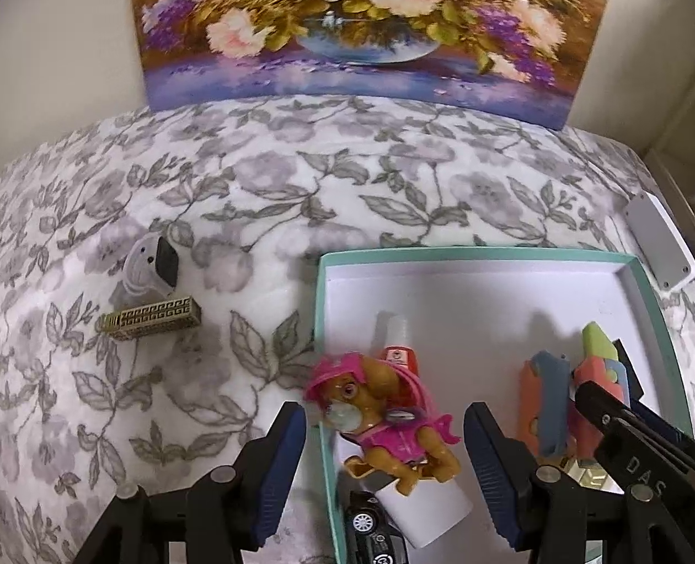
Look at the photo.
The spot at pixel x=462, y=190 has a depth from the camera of 300 mm.
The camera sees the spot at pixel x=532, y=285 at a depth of 246 mm.
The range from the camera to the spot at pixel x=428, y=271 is 246 mm.
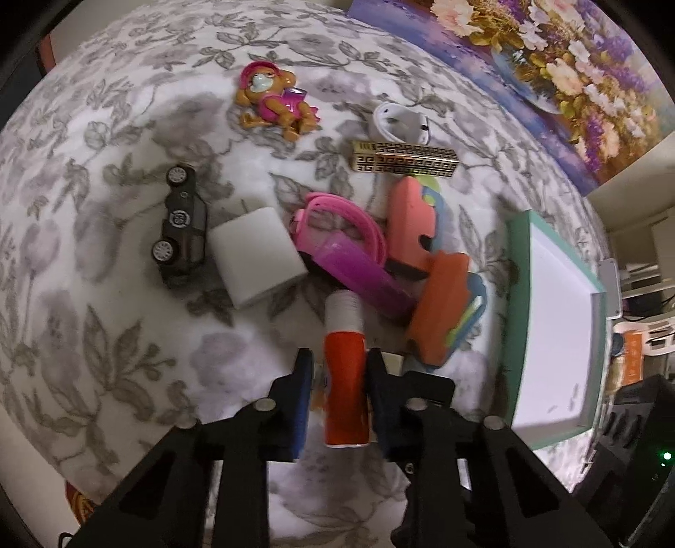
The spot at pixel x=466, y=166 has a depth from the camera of 217 mm.
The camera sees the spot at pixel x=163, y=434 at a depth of 113 mm.
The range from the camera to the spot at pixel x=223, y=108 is 157 mm.
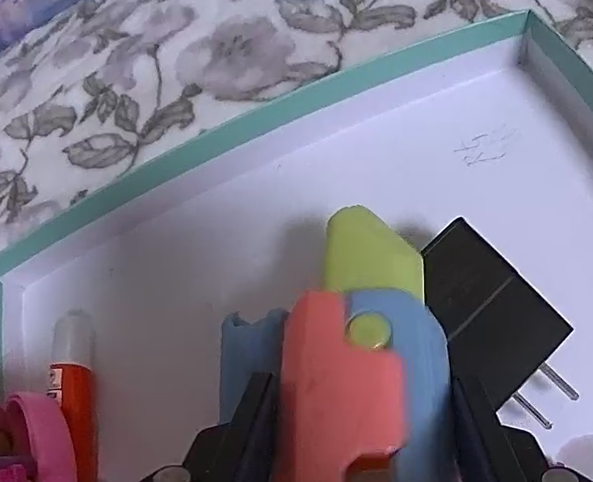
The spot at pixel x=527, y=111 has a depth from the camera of 190 mm.
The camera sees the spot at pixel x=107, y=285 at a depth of 222 mm.
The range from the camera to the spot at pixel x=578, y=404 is 138 mm.
